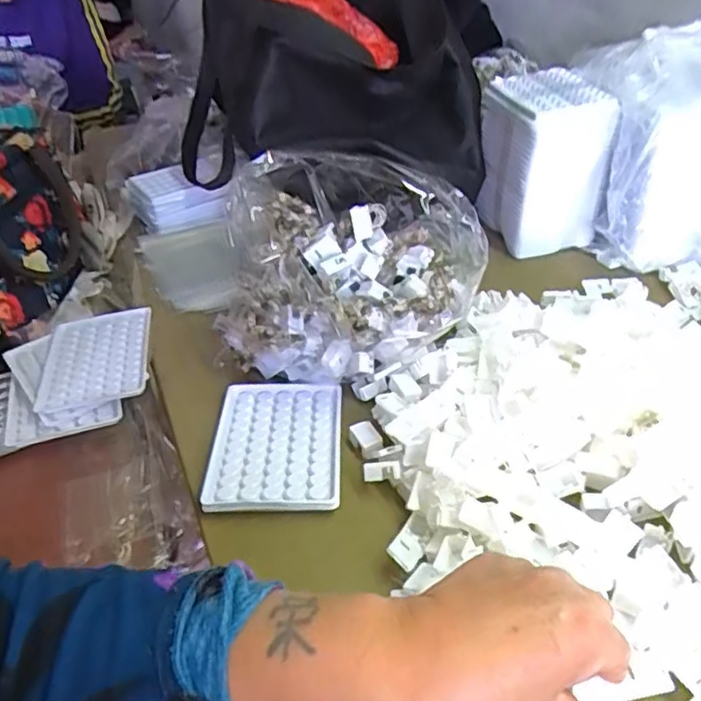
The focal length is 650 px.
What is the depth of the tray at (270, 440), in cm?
49.2
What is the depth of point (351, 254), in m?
0.475
